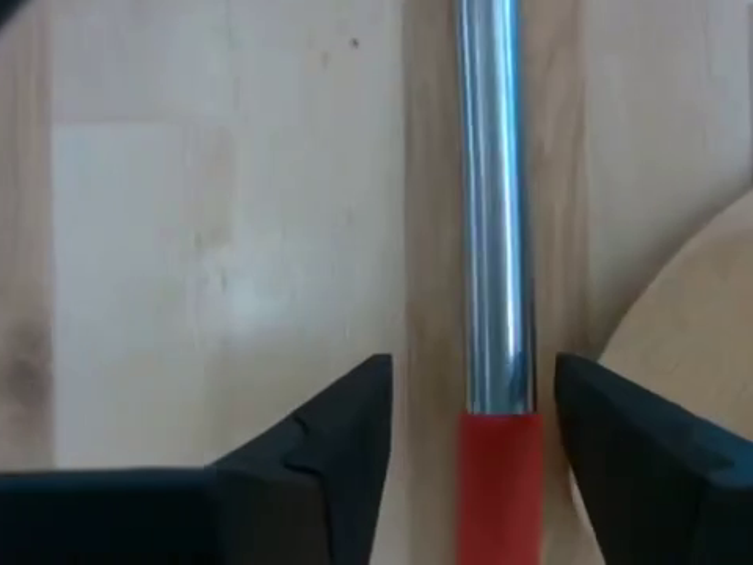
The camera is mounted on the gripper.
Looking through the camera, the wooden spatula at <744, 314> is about 127 millimetres away.
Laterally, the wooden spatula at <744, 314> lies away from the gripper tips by 68 millimetres to the right.
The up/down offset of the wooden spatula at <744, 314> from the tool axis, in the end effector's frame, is 5 millimetres up.
